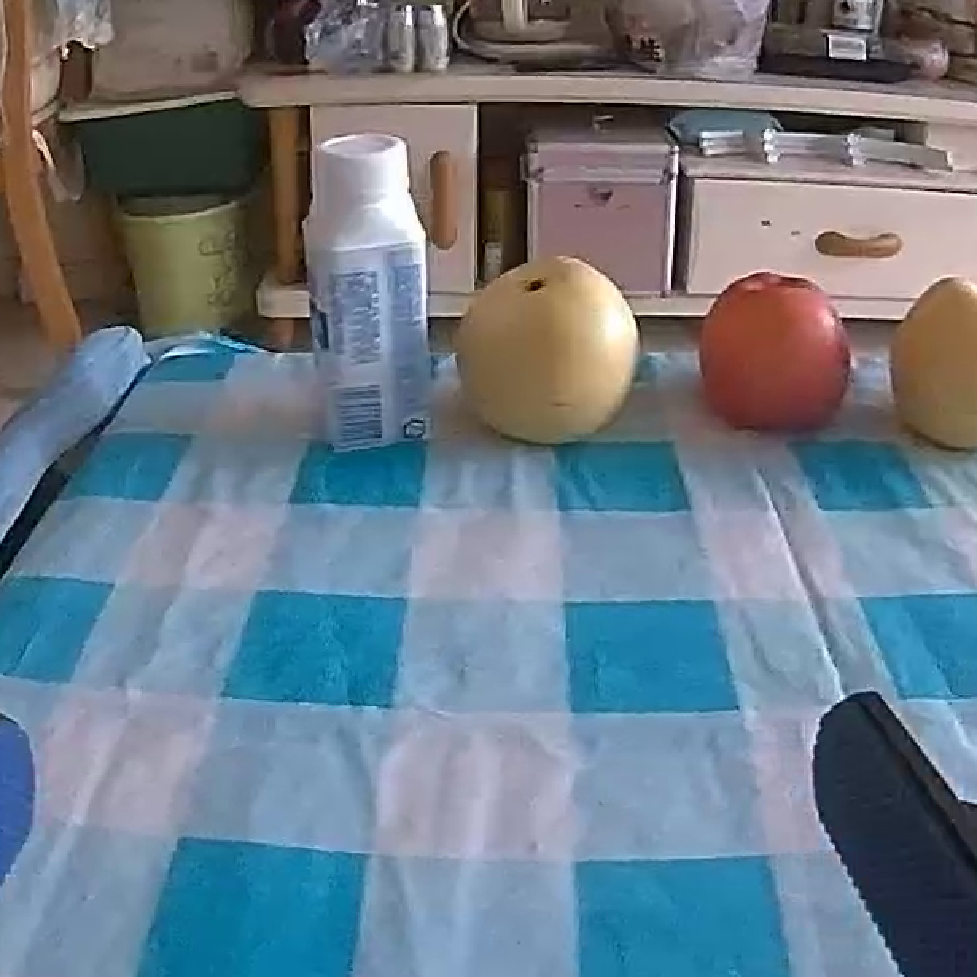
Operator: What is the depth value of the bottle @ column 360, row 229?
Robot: 391 millimeters.
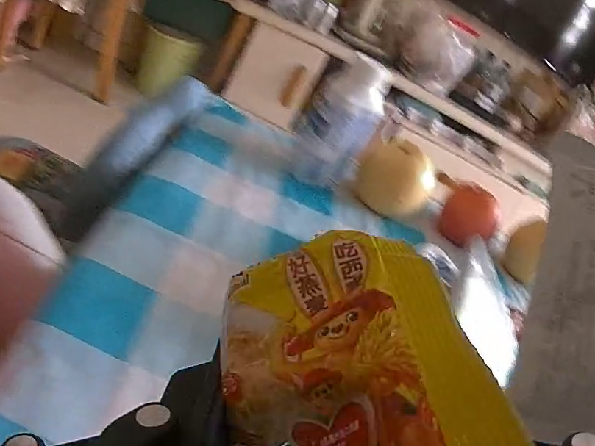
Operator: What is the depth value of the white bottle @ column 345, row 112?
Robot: 411 millimeters.
